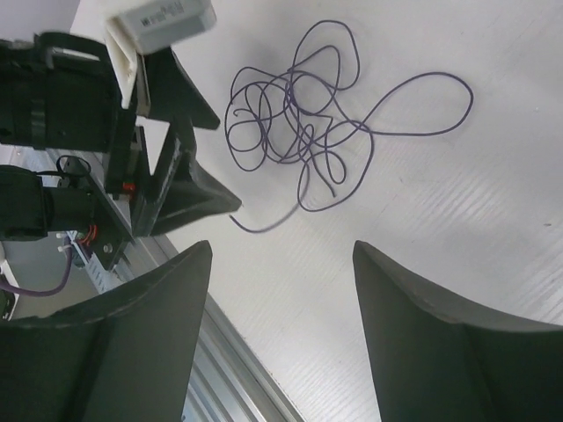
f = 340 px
In this image, the depth of the surface at <364, 133> is roughly 29 cm.
The surface at <175, 174> is at a depth of 21 cm.
From the surface at <175, 174> to the surface at <174, 396> it is 14 cm.
Relative to the camera, the surface at <350, 229> sits at a depth of 30 cm.
The surface at <18, 304> has a depth from the camera of 68 cm.
Looking at the surface at <279, 192> and the surface at <174, 396>, what sits nearer the lens is the surface at <174, 396>.
The estimated depth of the surface at <125, 373> from the camera is 7 cm.
The vector from the surface at <125, 373> to the surface at <350, 229> has a length of 24 cm.
